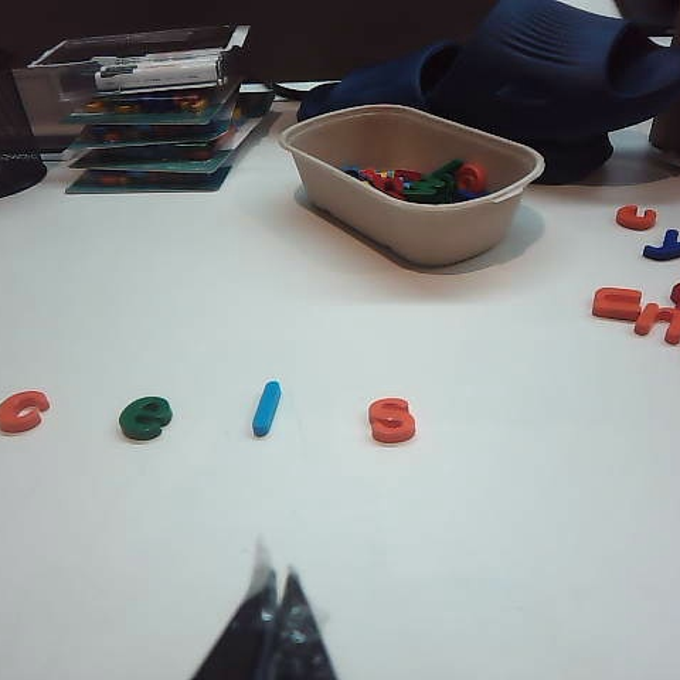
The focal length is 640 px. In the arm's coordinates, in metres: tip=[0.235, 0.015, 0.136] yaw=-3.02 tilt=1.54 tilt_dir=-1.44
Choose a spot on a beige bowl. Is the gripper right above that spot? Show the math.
Beige bowl: pixel (415, 186)
Where the gripper would land: below the image
Gap right in the image ~ 0.048 m
Gap up in the image ~ 0.372 m
Image right, in the arm's axes = (cos(yaw), sin(yaw)) = (cos(-3.02), sin(-3.02)) = (-0.993, -0.121)
Image up, in the arm's axes = (-sin(yaw), cos(yaw)) = (0.121, -0.993)
Move = gap right * image right + gap up * image up = 0.048 * (-0.993, -0.121) + 0.372 * (0.121, -0.993) = (-0.003, -0.375) m
Goal = tip + move = (0.235, 0.015) + (-0.003, -0.375) = (0.232, -0.360) m
Length of the move = sqrt((-0.003)**2 + (-0.375)**2) = 0.375 m
Lined up (within 0.02 m)? 0.375 >= 0.02, so no
